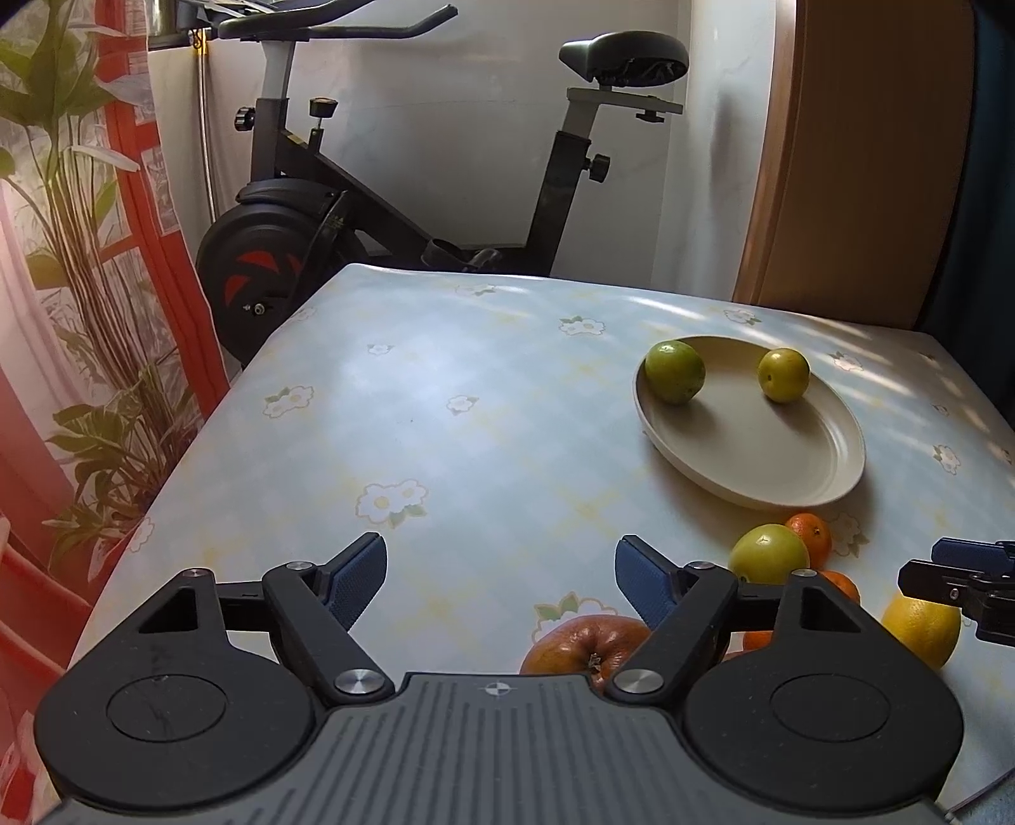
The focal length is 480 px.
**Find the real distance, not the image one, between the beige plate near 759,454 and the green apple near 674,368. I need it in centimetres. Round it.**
Around 9 cm.

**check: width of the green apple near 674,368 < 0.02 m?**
No

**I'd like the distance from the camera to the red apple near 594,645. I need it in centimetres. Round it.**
The red apple near 594,645 sits about 19 cm away.

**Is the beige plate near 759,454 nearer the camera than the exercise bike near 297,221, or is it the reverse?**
It's the beige plate.

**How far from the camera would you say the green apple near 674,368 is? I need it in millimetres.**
Its depth is about 342 mm.

